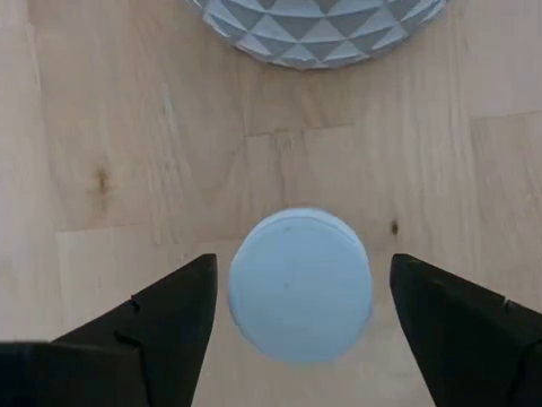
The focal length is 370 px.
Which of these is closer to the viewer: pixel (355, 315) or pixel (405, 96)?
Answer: Of pixel (355, 315) and pixel (405, 96), nearest the camera position is pixel (355, 315).
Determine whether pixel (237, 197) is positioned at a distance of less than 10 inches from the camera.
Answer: Yes.
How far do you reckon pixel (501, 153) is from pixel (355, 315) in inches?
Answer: In the real scene, pixel (501, 153) and pixel (355, 315) are separated by 4.4 inches, point to point.
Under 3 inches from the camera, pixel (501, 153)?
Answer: No.
